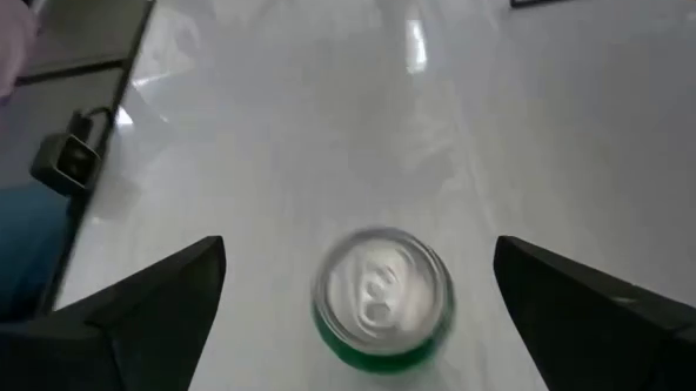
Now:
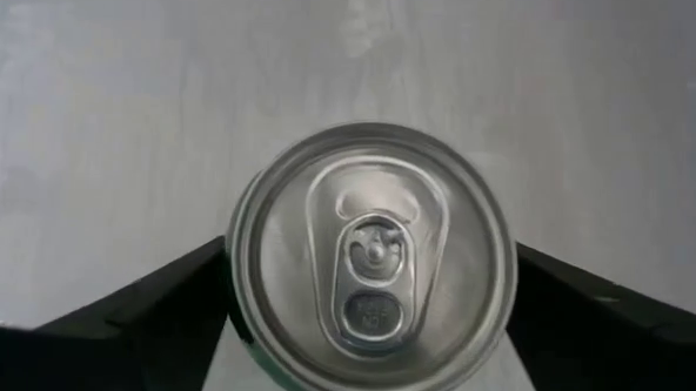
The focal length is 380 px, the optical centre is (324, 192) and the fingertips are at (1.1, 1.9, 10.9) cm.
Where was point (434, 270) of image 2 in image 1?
[407, 294]
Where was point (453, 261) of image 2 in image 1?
[417, 290]
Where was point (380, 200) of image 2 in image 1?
[384, 262]
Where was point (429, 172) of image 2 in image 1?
[409, 249]
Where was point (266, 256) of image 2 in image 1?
[331, 288]
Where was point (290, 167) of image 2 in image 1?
[344, 248]
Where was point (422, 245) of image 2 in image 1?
[402, 283]
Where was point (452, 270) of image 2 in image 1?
[416, 295]
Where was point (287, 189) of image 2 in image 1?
[342, 258]
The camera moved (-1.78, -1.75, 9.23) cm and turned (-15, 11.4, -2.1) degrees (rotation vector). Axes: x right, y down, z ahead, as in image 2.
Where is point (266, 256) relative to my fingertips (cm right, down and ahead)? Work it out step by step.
Same point in image 1: (331, 288)
Lens distortion: small
With the camera's turn undone = (331, 288) rotated by (15, -11.4, 2.1) degrees = (253, 186)
Disparity in y = 186 - 256 = -70 px
Pixels from centre = 186 - 192 = -6 px
Depth = (focal length * move down - pixels from centre * move ahead) / disparity = (380 * (-1.75) - (-6) * 9.23) / (-70) = (-665 - (-55.38)) / (-70) = -609.62 / (-70) = 8.7 cm
Right of the camera = (x - centre x) * depth / focal length = (266 - 324) * 8.7 / 380 = -1.3 cm
Down from the camera = (y - centre y) * depth / focal length = (256 - 192) * 8.7 / 380 = 1.5 cm
Offset = (right, down, depth) - fingertips = (-1.3, 1.5, 8.7) - (1.1, 1.9, 10.9) = (-2.4, -0.4, -2.2) cm
Between the fingers? maybe
